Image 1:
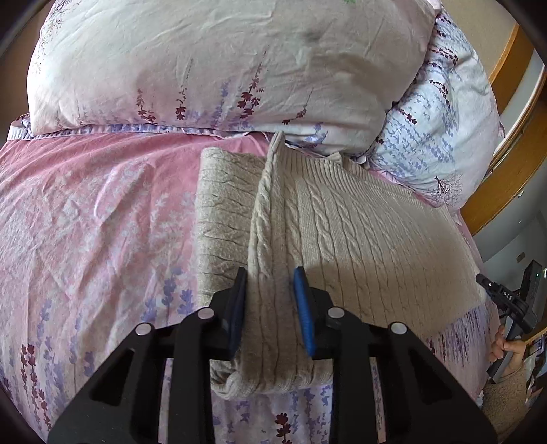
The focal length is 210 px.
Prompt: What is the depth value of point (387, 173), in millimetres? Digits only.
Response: 322

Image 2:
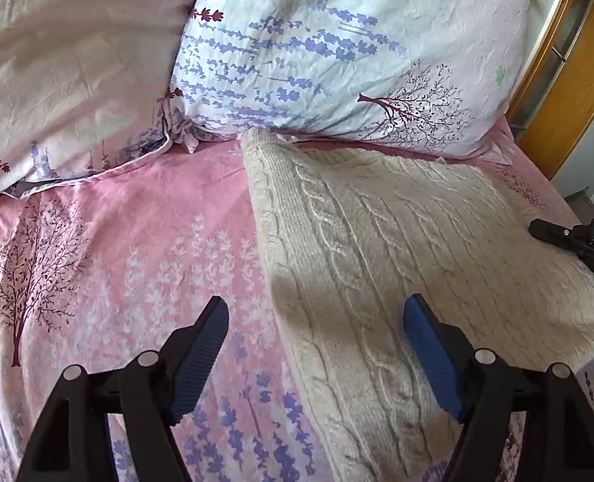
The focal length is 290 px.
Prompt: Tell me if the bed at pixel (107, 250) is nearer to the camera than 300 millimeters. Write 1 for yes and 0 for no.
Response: 1

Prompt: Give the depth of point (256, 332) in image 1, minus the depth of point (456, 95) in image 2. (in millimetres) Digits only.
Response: -125

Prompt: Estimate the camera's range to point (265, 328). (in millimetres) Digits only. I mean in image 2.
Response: 153

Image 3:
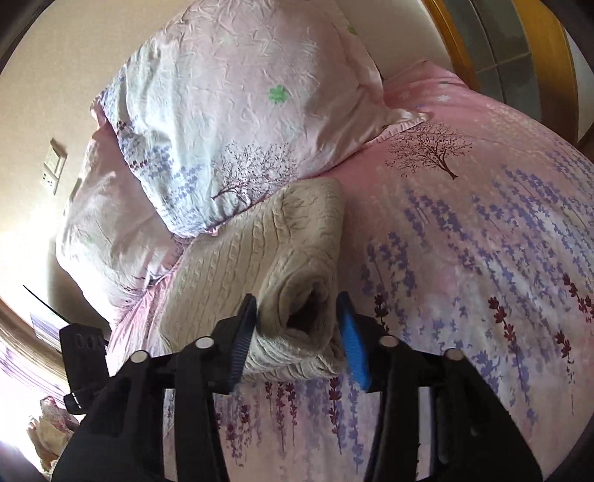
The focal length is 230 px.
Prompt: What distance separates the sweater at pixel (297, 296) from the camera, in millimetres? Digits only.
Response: 119

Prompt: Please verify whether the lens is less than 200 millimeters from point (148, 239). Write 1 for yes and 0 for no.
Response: 0

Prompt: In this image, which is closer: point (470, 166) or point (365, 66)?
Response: point (470, 166)

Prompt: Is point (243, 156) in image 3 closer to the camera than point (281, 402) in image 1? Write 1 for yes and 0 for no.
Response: 0

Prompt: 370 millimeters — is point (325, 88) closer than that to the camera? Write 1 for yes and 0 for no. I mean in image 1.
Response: 1

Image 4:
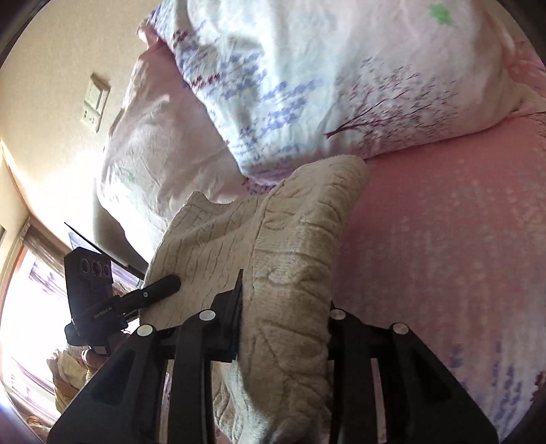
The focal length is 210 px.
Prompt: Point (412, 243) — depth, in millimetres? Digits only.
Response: 139

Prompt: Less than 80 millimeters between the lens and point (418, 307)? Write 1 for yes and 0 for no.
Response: 0

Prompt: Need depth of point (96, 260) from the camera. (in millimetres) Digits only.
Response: 204

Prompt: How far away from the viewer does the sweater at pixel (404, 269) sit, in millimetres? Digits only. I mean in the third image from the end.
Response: 140

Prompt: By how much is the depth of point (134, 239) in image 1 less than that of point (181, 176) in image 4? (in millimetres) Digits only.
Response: 183

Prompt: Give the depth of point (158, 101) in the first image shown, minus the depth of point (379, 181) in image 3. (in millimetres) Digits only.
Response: -92

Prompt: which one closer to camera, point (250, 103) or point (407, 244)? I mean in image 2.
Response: point (407, 244)

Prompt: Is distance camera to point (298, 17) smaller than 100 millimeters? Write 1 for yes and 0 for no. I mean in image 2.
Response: 0

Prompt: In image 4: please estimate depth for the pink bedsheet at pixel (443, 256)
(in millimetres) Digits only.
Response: 114

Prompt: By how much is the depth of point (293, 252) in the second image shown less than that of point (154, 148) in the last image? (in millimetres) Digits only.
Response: 137

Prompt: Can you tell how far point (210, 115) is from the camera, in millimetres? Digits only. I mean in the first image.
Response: 180

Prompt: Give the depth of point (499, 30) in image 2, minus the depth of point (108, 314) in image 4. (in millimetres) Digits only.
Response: 39

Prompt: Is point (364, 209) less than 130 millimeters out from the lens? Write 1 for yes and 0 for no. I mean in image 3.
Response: 0

